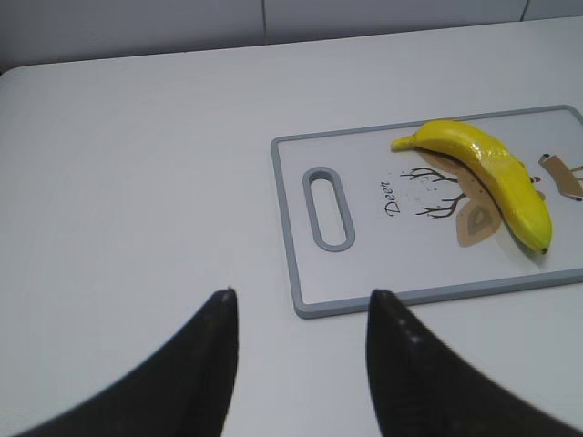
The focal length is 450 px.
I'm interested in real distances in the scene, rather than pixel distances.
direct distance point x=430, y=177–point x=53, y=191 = 0.403m
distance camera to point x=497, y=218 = 0.426m
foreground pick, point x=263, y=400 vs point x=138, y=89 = point x=263, y=400
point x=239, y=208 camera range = 0.458m
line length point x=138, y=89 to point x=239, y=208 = 0.270m
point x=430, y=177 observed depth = 0.465m
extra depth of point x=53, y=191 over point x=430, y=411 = 0.418m
